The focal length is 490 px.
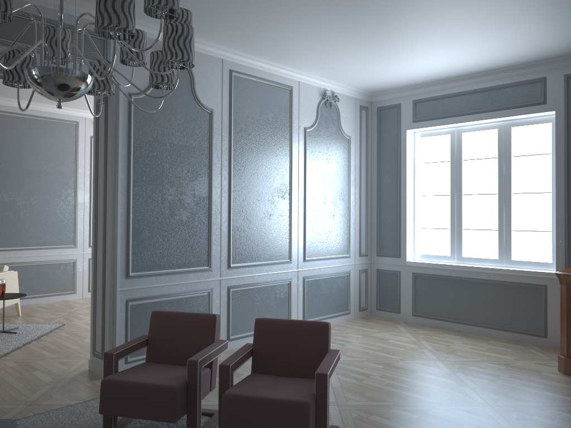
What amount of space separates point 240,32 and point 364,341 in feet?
10.2

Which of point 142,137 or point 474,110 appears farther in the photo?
point 474,110

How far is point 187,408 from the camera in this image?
2627mm

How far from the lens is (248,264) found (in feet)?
15.4

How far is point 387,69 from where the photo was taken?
5099 millimetres

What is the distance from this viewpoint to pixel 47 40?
216 centimetres

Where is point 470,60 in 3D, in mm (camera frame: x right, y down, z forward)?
(1783, -1399, 4770)

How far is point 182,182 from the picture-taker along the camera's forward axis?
4187 mm

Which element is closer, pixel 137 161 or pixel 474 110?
pixel 137 161

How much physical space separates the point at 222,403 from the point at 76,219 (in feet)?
18.1

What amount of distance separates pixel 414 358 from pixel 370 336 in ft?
2.58

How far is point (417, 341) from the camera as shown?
192 inches

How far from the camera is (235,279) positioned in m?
4.59

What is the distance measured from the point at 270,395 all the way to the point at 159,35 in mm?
1704

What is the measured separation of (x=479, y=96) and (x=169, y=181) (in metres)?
3.36

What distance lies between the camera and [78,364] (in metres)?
4.07

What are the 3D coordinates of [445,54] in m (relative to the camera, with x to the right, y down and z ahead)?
(1.49, -1.40, 4.61)

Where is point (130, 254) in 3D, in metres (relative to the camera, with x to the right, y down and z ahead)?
(-1.20, 0.38, 3.82)

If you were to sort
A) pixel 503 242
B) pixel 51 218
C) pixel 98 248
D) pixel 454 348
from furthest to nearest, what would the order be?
1. pixel 51 218
2. pixel 503 242
3. pixel 454 348
4. pixel 98 248

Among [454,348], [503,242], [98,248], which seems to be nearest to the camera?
[98,248]

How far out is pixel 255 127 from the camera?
4.79 metres

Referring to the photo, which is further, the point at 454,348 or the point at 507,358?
the point at 454,348

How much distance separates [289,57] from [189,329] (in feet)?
9.26
